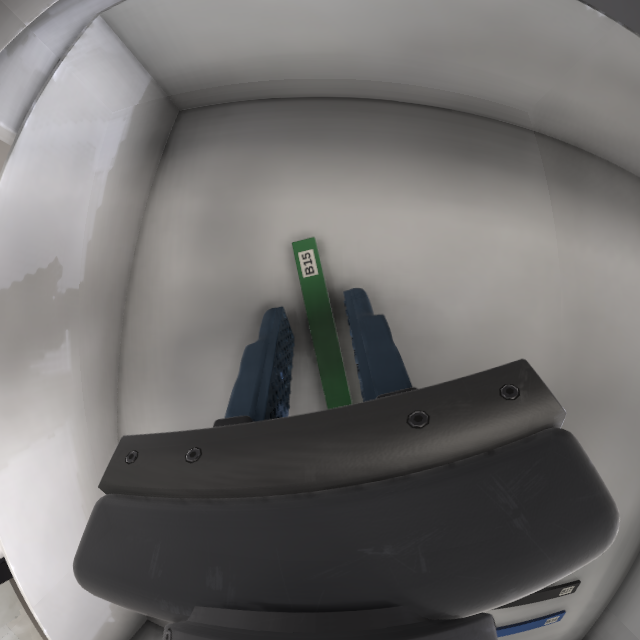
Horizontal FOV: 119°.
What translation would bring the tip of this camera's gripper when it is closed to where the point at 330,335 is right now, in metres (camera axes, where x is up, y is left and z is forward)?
(-0.010, -0.006, 0.003)

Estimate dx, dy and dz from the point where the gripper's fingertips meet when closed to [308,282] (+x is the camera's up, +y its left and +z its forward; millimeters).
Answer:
(17, 5, 7)

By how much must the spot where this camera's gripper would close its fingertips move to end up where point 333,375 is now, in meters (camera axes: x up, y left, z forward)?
(-0.031, -0.008, 0.002)

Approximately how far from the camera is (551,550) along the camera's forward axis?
0.086 feet

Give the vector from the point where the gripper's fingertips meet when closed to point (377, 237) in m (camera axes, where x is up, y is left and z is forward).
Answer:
(0.042, -0.032, 0.008)

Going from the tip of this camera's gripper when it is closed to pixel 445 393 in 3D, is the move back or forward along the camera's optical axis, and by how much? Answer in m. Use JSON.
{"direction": "back", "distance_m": 0.092}

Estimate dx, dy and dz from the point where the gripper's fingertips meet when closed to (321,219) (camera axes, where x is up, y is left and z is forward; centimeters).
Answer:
(5.4, -0.2, 1.2)

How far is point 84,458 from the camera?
140 mm

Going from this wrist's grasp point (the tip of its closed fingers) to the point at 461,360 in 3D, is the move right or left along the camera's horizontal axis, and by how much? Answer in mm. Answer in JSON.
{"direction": "right", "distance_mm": 76}

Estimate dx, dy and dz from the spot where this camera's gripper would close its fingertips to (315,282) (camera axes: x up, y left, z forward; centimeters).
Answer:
(1.7, 0.1, 0.6)

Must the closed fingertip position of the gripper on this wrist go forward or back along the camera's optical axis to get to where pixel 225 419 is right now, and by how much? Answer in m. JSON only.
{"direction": "back", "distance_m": 0.069}

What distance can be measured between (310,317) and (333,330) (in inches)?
0.54

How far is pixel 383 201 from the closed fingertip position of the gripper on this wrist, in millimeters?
74

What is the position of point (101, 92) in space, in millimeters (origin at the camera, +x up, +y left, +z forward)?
(131, 126, 110)

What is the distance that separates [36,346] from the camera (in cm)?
10.8

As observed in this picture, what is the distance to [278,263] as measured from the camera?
16.6 centimetres

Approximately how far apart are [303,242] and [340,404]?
0.287ft

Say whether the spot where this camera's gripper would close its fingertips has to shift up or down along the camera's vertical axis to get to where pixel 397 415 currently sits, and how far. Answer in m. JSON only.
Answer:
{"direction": "down", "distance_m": 0.022}

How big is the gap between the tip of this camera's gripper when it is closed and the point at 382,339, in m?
0.05
